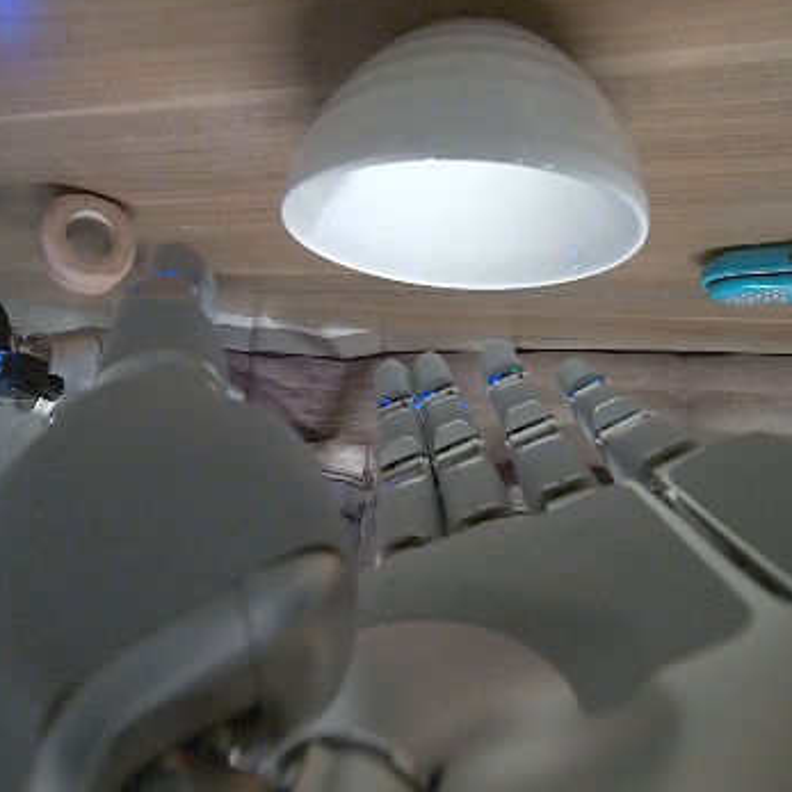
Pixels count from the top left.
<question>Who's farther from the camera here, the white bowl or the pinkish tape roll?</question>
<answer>The pinkish tape roll.</answer>
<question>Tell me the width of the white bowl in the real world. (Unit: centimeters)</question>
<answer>10.5cm.</answer>
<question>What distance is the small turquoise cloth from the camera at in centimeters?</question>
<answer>34.0cm.</answer>
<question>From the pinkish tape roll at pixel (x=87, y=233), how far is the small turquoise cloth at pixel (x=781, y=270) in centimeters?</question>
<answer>49.6cm.</answer>
